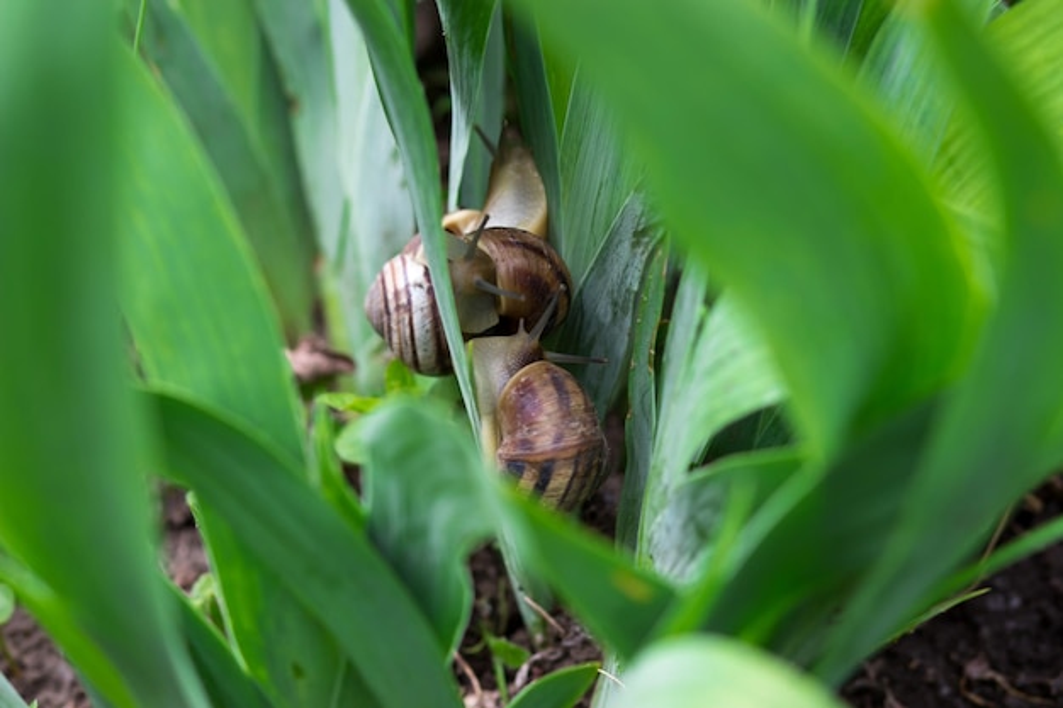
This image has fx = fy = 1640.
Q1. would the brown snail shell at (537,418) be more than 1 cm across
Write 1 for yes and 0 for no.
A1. 1

